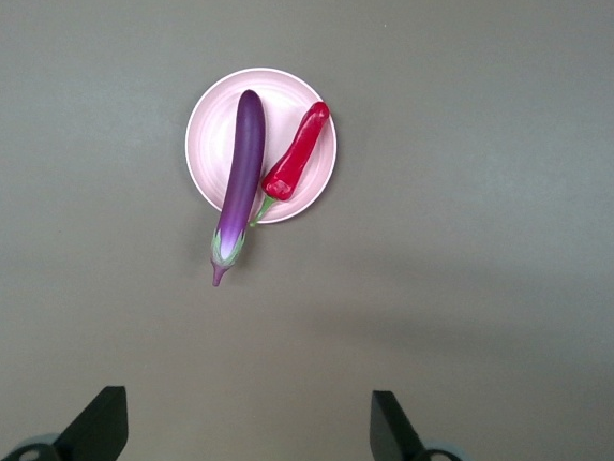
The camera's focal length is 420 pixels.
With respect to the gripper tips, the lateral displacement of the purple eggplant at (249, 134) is 1 in left.
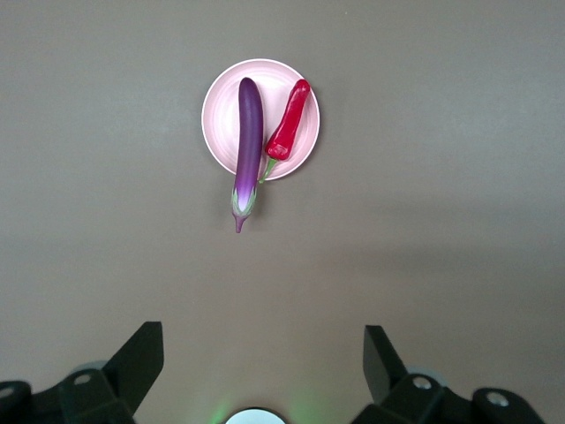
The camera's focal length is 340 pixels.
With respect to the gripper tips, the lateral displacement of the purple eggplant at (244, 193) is 2 in left.
